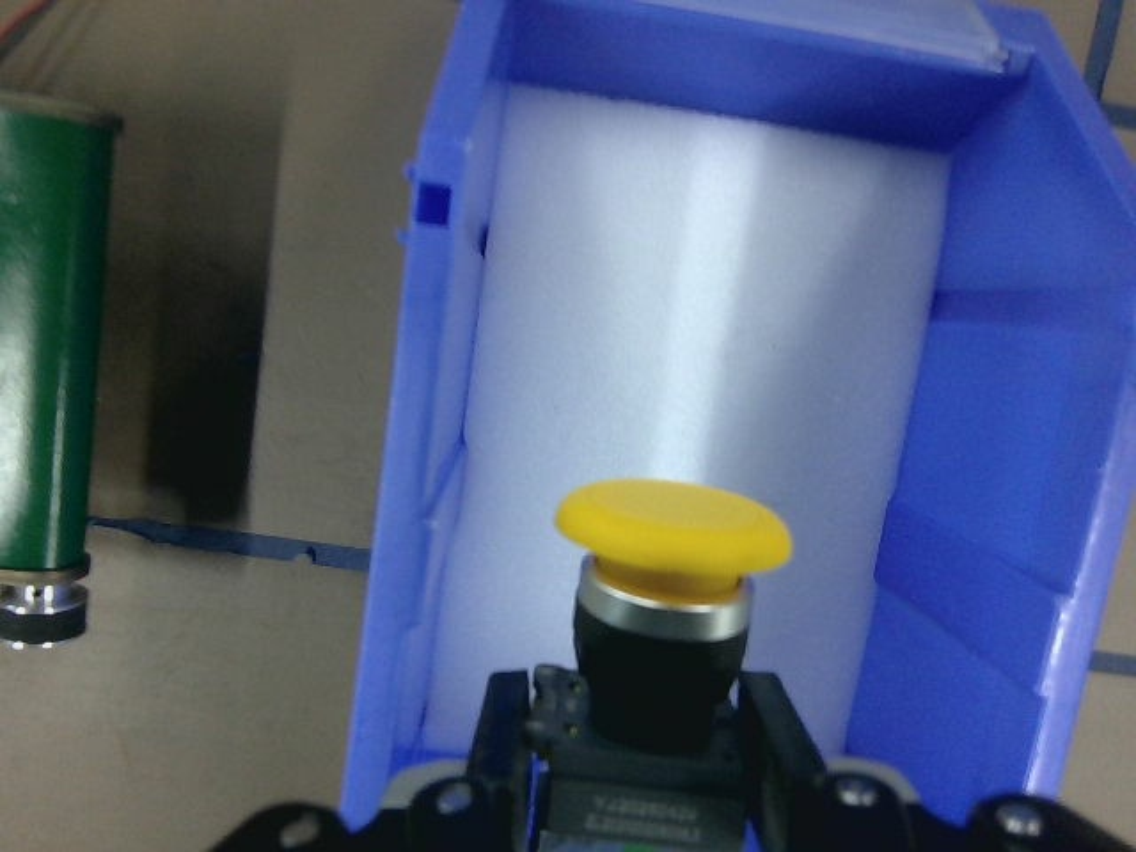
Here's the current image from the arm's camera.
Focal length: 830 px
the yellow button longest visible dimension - 40 mm
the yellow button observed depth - 137 mm
